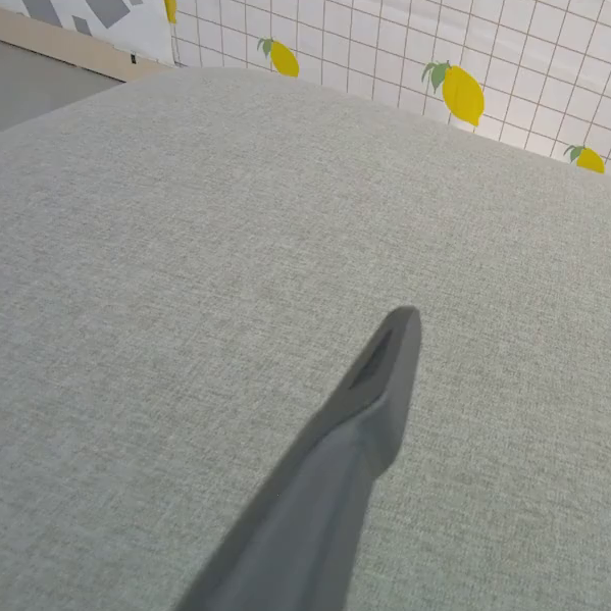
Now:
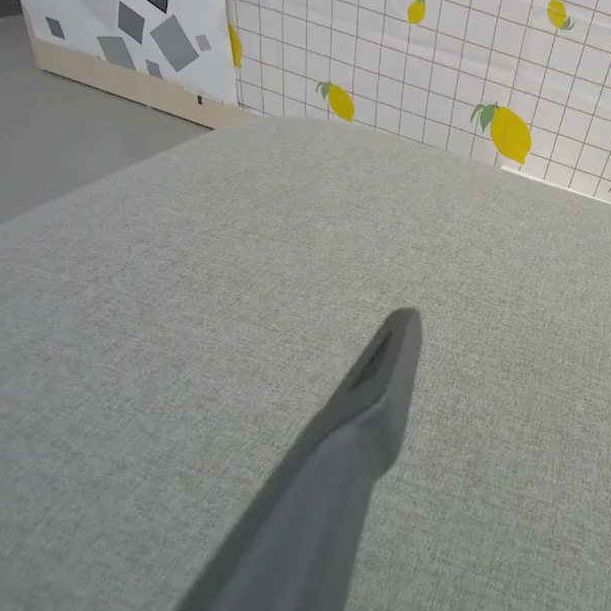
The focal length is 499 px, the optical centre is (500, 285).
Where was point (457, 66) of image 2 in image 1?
[406, 23]
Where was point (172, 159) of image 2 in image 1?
[82, 107]
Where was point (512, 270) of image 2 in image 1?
[445, 219]
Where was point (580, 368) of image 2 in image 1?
[510, 313]
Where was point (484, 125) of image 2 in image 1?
[435, 86]
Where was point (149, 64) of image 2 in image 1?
[76, 20]
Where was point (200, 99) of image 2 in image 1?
[133, 58]
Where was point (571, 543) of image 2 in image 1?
[490, 481]
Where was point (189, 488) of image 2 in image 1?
[80, 437]
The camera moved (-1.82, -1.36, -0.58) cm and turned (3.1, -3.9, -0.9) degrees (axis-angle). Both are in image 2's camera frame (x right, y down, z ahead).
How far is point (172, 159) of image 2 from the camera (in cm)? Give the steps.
Same point in image 1: (82, 107)
Lens distortion: too large to triangulate
Depth ≈ 33.7 cm
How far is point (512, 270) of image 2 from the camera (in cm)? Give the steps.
Same point in image 1: (445, 219)
Lens distortion: small
Without the rotation = (445, 219) rotated by (-3.1, 3.9, 0.9) degrees = (480, 246)
Shift in x = 480 - 512 = -32 px
Pixels from centre = 480 - 500 = -20 px
Depth = (focal length × move right - pixels from centre × move ahead) / shift = (499 × (-1.82) - (-20) × (-0.58)) / (-32) = (-908.18 - 11.6) / (-32) = -919.78 / (-32) = 28.7 cm
